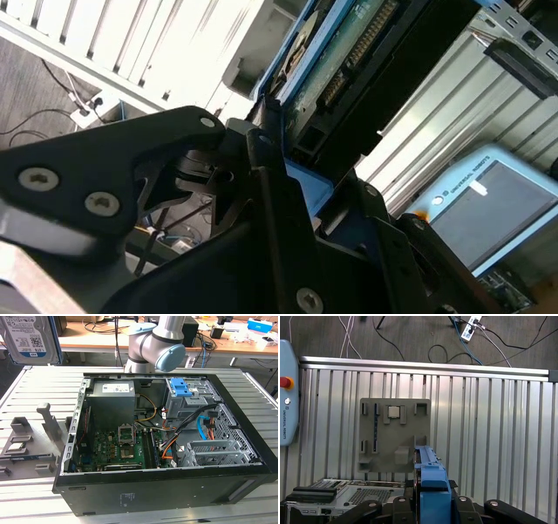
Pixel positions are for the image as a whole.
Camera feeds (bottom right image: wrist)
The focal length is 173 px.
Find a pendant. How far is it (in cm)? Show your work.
Location: (286, 411)
Endpoints: (289, 342), (289, 444)
Span in pixels = 444 - 342 = 102 px
True span ≈ 28.9 cm
Depth = focal length · true span / span in pixels = 173 · 28.9 / 102 = 49.0 cm
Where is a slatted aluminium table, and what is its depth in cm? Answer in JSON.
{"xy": [488, 425], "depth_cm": 52.0}
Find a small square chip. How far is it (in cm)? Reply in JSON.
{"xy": [393, 411], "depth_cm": 49.7}
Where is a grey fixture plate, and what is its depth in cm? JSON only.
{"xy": [395, 459], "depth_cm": 36.7}
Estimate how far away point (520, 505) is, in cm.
51.6
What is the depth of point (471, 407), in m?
0.52
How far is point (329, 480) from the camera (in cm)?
48.6
